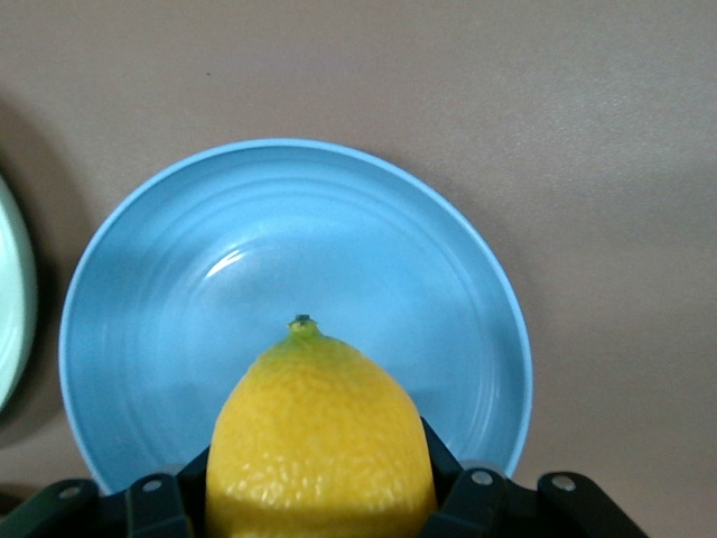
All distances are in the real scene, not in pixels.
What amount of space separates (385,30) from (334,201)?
0.074m

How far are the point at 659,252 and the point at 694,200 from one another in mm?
25

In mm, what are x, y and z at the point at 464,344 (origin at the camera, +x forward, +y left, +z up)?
(186, -44, -32)

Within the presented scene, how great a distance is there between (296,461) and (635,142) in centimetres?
17.8

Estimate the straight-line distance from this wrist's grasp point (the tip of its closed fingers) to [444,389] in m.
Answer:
0.055

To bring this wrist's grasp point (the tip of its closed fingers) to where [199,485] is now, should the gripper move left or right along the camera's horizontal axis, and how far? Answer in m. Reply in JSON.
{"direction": "left", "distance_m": 0.032}

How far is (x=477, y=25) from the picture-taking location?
0.175m

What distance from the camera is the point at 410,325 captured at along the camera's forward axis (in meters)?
0.190

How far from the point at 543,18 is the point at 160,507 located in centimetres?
21.0

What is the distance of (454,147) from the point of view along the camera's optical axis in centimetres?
18.4

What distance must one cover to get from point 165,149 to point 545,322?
187 mm

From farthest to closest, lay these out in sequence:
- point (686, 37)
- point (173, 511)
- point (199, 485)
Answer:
point (686, 37)
point (199, 485)
point (173, 511)

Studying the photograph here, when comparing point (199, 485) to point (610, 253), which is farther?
point (610, 253)

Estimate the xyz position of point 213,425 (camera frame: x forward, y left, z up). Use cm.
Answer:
(20.7, 7.1, -7.4)

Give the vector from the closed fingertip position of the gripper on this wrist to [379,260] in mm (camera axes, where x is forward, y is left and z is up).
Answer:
(23, -19, 64)

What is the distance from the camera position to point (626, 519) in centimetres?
9.3

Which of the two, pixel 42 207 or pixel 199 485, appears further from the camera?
pixel 42 207

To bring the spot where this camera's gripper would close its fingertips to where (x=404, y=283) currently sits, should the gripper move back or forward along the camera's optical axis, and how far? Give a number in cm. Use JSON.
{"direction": "forward", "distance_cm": 2.3}

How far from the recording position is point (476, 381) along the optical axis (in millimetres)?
186

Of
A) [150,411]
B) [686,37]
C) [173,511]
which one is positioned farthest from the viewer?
[150,411]

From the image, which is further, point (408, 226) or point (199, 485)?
point (408, 226)

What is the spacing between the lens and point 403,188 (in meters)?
0.170

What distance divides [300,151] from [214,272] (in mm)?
70

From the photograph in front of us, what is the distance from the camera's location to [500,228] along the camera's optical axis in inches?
7.36

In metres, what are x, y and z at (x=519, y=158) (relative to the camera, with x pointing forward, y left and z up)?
(0.182, -0.066, 0.047)

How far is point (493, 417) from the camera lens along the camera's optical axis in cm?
18.5

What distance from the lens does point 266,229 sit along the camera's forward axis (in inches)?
7.46
